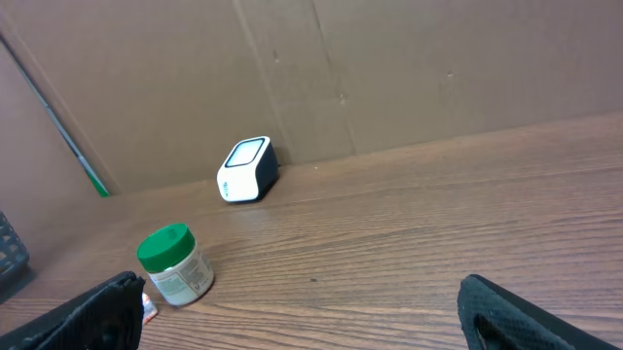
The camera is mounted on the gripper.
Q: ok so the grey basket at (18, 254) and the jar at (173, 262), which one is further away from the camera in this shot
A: The grey basket.
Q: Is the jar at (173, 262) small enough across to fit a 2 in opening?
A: No.
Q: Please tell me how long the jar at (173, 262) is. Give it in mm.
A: 101 mm.
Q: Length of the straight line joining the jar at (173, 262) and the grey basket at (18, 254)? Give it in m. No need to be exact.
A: 0.45 m.
